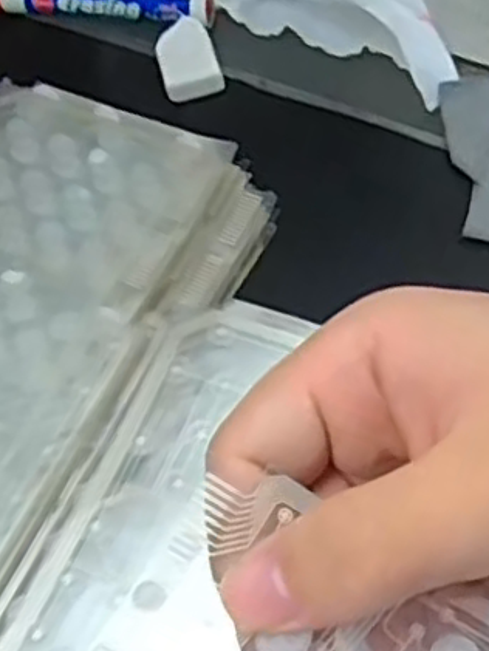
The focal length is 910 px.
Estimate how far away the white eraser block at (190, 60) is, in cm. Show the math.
Opposite edges: (178, 19), (203, 98)
Real span ≈ 3.6 cm
Span in the image = sqrt((203 - 178)^2 + (98 - 19)^2) = 83 px
Distance = focal length * real span / span in the image = 910 * 3.6 / 83 = 39.5 cm
